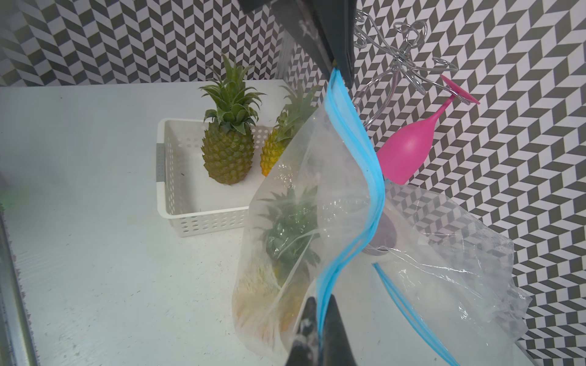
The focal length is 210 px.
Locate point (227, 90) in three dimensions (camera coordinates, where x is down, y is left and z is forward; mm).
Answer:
(-154, 125, 344)

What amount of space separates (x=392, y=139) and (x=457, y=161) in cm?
24.3

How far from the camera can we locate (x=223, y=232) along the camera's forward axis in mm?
398

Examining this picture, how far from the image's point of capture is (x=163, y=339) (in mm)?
284

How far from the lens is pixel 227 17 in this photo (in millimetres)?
586

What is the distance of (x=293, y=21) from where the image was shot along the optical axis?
0.455 ft

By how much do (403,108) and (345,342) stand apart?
1.943 feet

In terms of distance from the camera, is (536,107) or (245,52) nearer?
(536,107)

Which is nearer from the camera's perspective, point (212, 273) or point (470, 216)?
point (212, 273)

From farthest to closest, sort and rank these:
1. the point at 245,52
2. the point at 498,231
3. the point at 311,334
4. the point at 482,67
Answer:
the point at 245,52
the point at 498,231
the point at 482,67
the point at 311,334

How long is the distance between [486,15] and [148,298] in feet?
2.421

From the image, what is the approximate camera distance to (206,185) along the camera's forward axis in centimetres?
43.9

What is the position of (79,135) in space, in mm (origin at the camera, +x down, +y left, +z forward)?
(-99, 448, 411)

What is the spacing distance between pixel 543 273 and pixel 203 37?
1.002 m

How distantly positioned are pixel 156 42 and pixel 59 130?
291mm

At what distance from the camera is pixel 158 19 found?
49.8 centimetres

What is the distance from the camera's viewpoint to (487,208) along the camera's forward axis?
0.477 metres

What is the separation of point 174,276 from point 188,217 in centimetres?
9.2

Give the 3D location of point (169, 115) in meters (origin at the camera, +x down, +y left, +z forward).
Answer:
(-0.180, 0.349, 0.534)

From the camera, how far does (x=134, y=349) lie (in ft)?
0.885

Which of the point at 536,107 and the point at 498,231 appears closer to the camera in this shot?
the point at 536,107

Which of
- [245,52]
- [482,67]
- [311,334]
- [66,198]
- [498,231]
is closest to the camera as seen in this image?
[311,334]

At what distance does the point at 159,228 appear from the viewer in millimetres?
364
